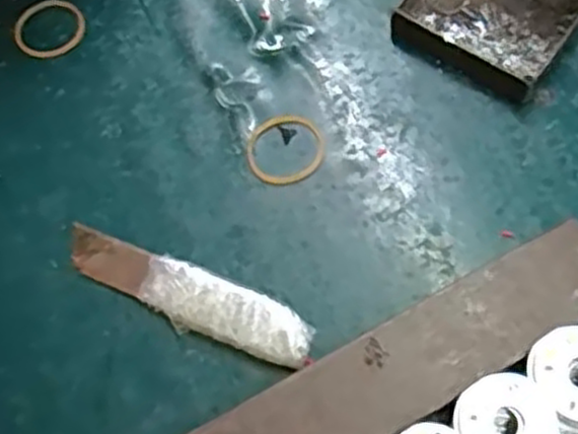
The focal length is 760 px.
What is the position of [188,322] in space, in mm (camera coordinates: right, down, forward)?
(-38, 40, 289)

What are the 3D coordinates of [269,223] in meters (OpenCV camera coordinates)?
(-0.008, 0.003, 0.307)

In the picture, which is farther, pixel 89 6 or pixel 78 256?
pixel 89 6

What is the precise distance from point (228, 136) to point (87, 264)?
0.254 feet

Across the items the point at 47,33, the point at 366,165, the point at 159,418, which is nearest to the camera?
the point at 159,418

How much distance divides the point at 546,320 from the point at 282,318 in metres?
0.094

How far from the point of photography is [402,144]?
1.033 ft

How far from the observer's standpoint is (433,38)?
12.77 inches

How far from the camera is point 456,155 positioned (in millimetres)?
310

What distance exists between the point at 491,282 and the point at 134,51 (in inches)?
7.34

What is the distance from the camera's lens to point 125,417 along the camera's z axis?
28.2cm

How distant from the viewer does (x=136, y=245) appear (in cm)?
30.6

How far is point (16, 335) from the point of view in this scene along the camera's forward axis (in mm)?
296

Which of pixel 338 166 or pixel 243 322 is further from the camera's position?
pixel 338 166

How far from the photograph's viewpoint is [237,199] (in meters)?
0.312

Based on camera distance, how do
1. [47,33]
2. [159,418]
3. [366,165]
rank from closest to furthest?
[159,418] < [366,165] < [47,33]

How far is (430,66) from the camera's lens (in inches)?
12.93

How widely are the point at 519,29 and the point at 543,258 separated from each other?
0.108 metres

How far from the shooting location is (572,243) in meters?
0.277

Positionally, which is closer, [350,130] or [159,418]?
[159,418]

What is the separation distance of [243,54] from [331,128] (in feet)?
0.178

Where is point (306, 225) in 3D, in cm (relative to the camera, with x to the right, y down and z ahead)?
(0.7, 0.3, 30.5)

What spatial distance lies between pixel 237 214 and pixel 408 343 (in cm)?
8.8
